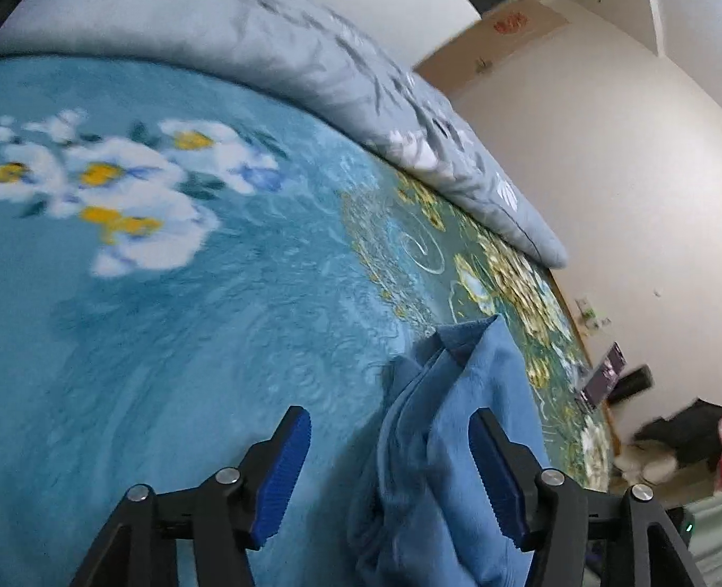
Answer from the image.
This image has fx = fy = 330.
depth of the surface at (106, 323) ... 105 millimetres
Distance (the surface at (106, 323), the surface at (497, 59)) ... 3353 millimetres
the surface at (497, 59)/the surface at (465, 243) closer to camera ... The surface at (465, 243)
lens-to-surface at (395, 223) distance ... 321 millimetres
